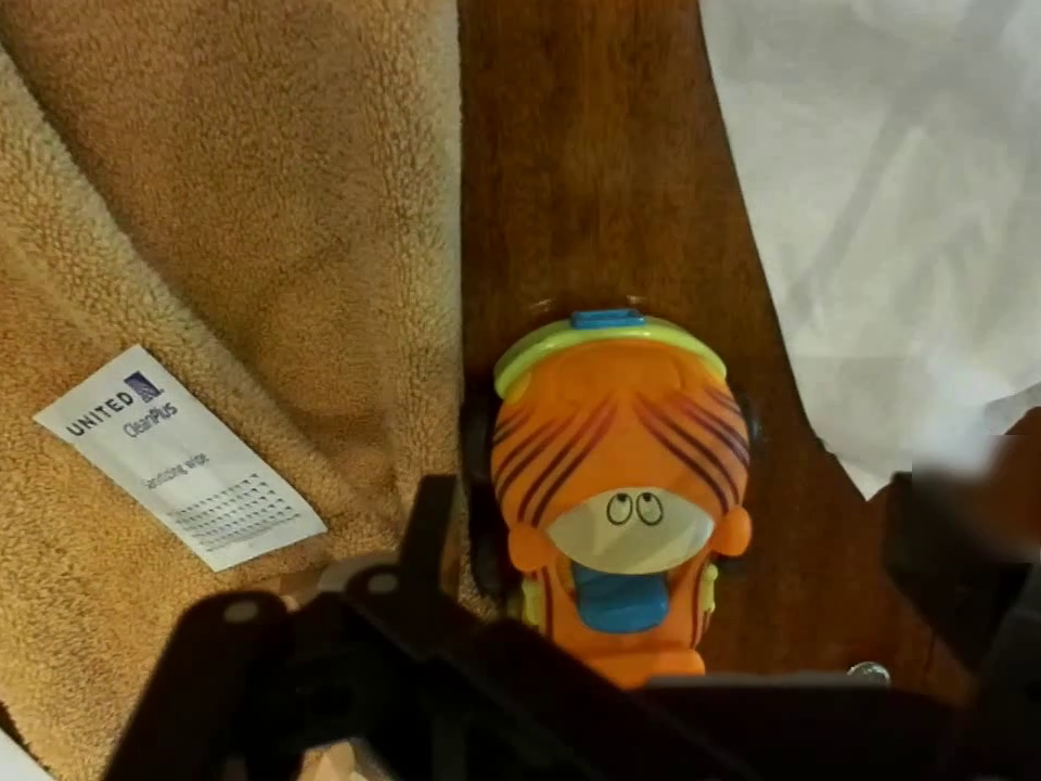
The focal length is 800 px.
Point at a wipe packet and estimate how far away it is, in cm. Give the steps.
Pixel: (180, 458)
Edge pixels: (85, 380), (269, 552)
Size in pixels = sqrt((269 - 85)^2 + (552 - 380)^2) = 252 px
Physical size ≈ 7.9 cm
Depth = focal length * physical size / size in pixels = 800 * 7.9 / 252 = 25.1 cm
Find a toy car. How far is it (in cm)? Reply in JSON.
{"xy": [624, 455], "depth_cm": 21.7}
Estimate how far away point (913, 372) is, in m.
0.270
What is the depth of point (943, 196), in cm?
25.0
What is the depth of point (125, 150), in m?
0.226
